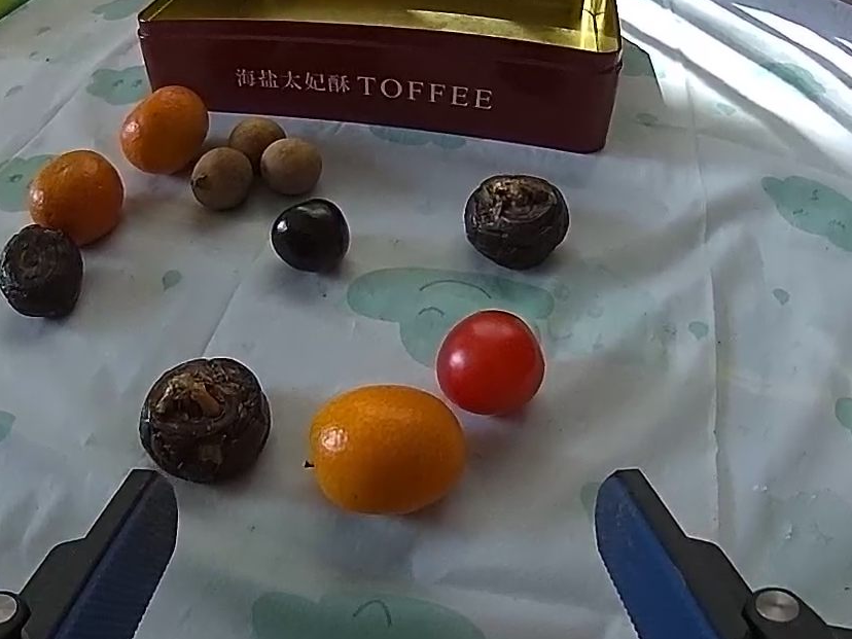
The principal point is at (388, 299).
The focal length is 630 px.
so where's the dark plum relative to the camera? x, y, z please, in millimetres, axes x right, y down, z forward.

-27, -25, 217

